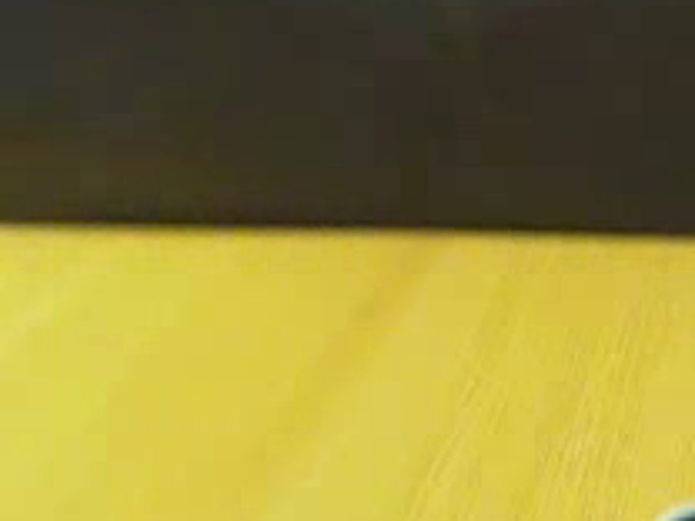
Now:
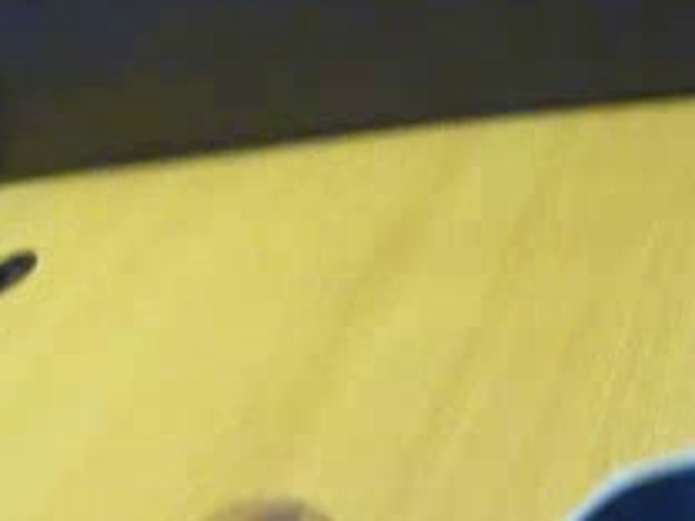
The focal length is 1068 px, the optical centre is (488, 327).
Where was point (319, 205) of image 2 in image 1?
[290, 265]
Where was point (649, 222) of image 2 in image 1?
[586, 313]
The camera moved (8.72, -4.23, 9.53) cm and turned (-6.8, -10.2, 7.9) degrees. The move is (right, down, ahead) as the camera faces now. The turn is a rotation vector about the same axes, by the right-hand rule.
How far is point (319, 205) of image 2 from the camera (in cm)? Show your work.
Same point in image 1: (290, 265)
Lens distortion: too large to triangulate
Estimated depth ≈ 65.3 cm
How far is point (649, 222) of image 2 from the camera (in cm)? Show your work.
Same point in image 1: (586, 313)
Lens distortion: too large to triangulate
Estimated depth ≈ 54.2 cm
